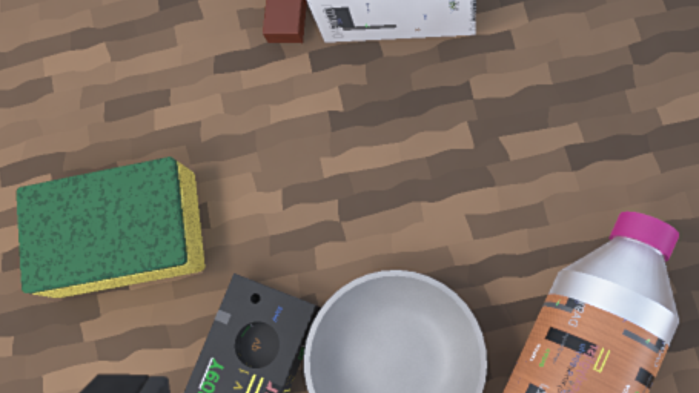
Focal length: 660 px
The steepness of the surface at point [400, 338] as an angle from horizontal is 0 deg.
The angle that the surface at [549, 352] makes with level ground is 44 deg.
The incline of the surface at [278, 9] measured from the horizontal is 0 deg.
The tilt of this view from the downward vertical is 18 deg.
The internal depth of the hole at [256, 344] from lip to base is 0.01 m.
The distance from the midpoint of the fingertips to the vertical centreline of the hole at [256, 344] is 0.11 m.
